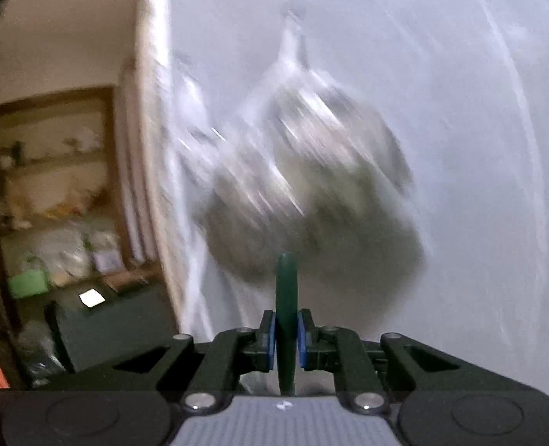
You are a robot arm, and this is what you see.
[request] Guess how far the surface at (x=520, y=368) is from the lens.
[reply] 21.1 cm
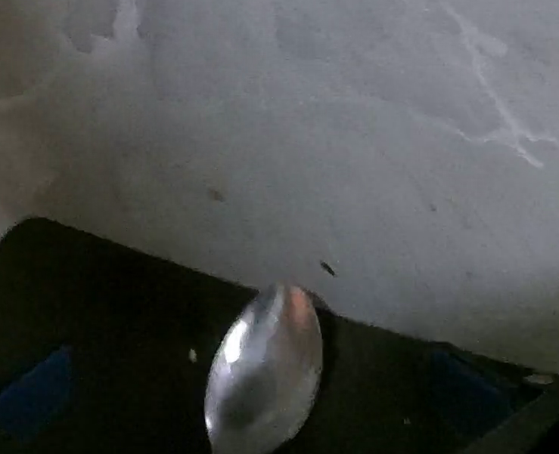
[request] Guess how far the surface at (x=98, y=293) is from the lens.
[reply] 23.7 cm
